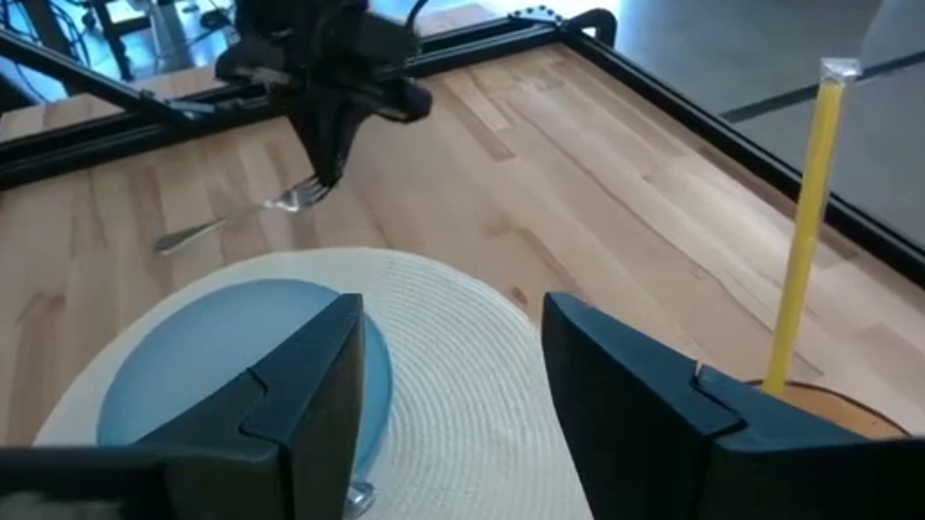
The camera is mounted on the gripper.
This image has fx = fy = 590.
What direction, left or right, puts the gripper in line with the yellow straw at column 812, row 200?
Answer: Easy: right.
How much approach distance remains between the fingertips and the yellow straw at column 812, row 200?
Answer: Roughly 8.8 cm ahead of the tips.
